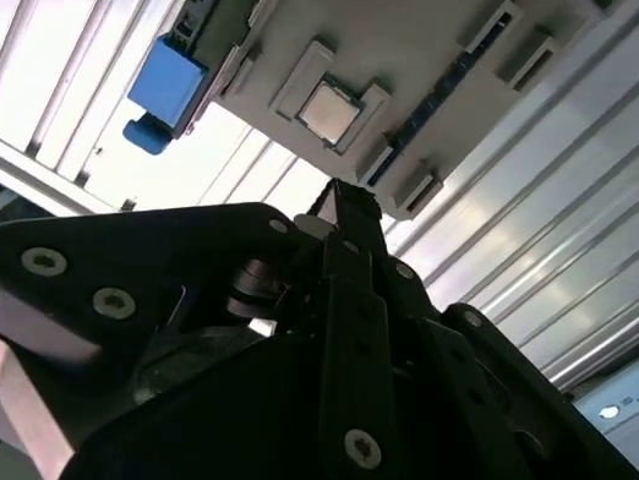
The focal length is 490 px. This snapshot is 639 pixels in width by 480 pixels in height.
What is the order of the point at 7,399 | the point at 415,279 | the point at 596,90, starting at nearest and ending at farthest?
the point at 7,399, the point at 415,279, the point at 596,90

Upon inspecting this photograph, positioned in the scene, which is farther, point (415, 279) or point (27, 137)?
point (27, 137)

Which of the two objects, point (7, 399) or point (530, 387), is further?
point (530, 387)

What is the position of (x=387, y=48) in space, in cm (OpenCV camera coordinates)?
(4.4, -12.5, 31.7)

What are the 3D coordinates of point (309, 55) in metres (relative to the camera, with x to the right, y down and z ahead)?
(-0.007, -0.118, 0.311)

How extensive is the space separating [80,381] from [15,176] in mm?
369

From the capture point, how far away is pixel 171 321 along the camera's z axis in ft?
0.327

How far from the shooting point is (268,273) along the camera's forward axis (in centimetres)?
11.3

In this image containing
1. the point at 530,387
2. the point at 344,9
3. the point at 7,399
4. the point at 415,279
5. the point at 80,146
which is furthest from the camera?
the point at 80,146

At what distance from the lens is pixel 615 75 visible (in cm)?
33.3

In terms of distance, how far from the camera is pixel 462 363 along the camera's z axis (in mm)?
96

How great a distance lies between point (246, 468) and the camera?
0.065m

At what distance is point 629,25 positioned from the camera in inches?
12.45

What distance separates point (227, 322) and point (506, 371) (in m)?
0.065

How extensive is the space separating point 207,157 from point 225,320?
27.6 cm

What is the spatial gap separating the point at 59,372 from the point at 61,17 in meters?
0.324

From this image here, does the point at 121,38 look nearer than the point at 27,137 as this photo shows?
Yes

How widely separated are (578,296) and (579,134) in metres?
0.154

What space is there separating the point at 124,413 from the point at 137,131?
14.3 cm

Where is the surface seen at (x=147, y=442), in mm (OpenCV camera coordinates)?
(-22, 26, 61)

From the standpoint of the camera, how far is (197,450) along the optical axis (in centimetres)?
6.4

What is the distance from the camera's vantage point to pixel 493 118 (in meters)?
0.340

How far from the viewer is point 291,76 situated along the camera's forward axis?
31.8cm
